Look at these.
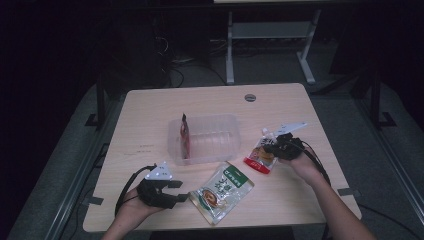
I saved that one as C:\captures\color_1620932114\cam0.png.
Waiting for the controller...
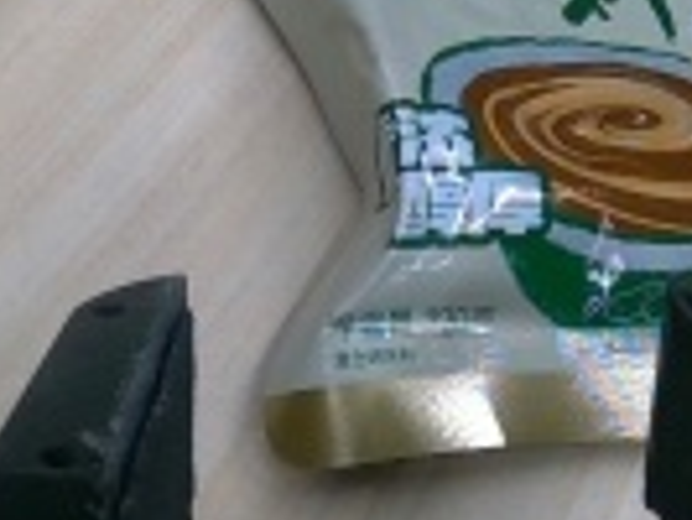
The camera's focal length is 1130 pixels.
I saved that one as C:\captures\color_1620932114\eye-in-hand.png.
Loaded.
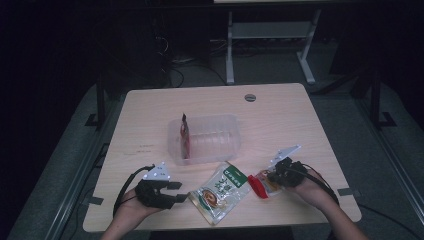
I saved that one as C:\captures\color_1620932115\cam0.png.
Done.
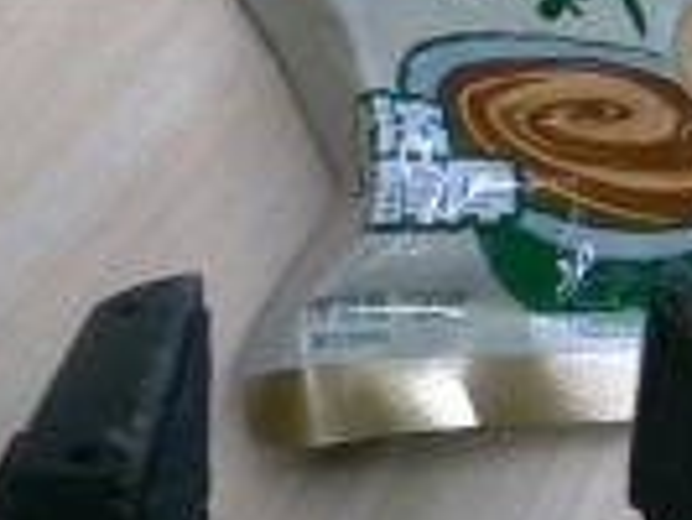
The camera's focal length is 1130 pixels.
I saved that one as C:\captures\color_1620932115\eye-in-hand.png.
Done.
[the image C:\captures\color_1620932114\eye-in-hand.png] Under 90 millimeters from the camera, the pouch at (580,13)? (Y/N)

N

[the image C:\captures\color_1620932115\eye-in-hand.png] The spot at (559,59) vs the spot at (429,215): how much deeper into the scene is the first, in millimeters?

31 millimeters

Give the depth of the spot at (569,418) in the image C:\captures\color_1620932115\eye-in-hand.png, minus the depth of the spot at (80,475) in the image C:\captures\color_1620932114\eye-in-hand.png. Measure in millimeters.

90 millimeters

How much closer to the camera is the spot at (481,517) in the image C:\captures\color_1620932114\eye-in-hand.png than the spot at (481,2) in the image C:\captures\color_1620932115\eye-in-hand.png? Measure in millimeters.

30 millimeters

